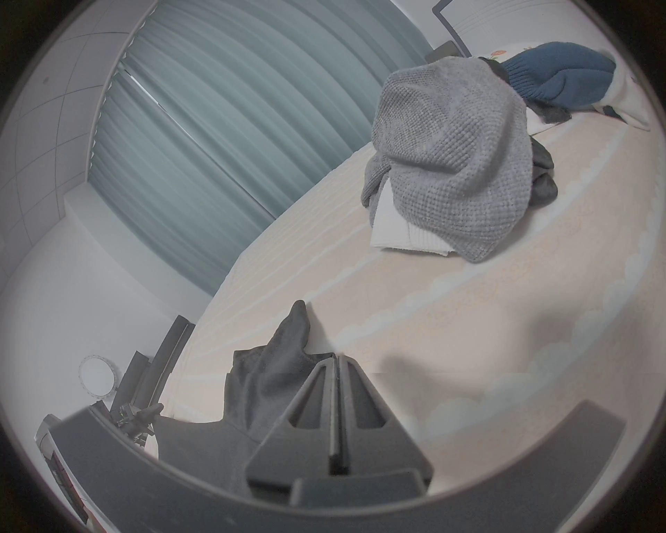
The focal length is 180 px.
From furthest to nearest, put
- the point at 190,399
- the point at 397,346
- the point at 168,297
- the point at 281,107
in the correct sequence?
1. the point at 168,297
2. the point at 281,107
3. the point at 190,399
4. the point at 397,346

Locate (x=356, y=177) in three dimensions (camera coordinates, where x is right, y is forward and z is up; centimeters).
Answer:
(6.7, 47.1, 25.0)

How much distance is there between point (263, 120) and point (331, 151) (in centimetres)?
54.0

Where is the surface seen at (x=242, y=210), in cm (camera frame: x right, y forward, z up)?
(-80.6, 147.1, 50.5)

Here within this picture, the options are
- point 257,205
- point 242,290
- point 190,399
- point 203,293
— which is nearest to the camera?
point 190,399

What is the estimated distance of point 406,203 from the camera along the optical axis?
4.54 inches

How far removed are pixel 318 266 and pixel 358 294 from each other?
112 mm

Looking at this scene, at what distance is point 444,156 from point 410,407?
0.15 m

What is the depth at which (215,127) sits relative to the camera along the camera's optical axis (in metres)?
0.99

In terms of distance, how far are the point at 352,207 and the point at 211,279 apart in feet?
8.04

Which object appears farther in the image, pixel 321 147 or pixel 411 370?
pixel 321 147

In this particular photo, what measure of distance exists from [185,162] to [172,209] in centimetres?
55.2

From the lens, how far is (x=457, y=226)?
89 mm

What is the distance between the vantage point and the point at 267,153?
1153 mm

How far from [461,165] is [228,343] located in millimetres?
458

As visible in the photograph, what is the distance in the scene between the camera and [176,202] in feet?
4.53

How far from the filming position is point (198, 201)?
4.585 feet

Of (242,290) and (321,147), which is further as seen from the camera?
(321,147)

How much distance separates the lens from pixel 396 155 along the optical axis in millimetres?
137

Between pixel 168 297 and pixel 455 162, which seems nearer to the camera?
pixel 455 162

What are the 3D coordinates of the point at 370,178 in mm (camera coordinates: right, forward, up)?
(52, 225, 119)

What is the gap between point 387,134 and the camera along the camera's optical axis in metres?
0.14

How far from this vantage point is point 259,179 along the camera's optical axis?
128.1 cm
